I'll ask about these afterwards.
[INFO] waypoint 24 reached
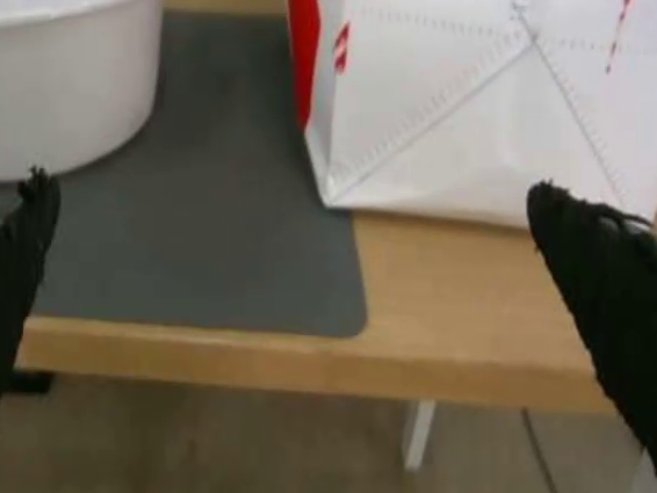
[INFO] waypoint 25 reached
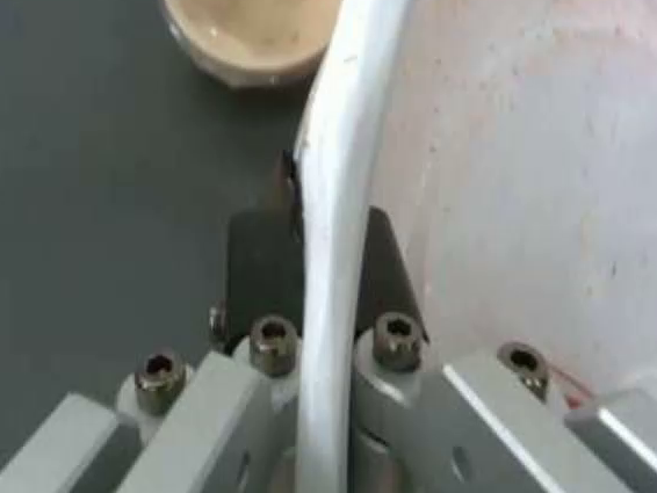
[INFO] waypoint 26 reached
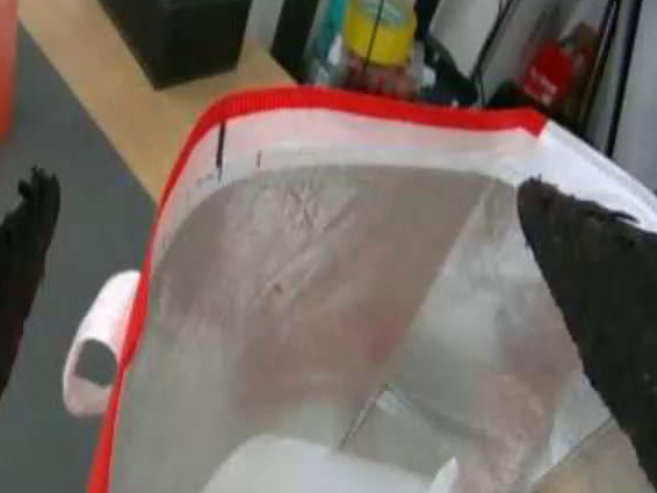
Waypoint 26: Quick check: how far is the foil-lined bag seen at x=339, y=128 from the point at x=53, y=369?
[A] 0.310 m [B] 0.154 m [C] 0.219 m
[A] 0.310 m
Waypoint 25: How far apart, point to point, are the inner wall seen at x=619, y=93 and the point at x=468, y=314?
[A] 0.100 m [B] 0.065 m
[B] 0.065 m
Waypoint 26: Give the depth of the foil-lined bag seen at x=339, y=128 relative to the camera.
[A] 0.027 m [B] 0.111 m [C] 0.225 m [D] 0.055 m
[C] 0.225 m
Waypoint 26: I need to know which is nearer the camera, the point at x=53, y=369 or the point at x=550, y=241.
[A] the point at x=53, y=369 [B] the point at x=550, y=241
[B] the point at x=550, y=241
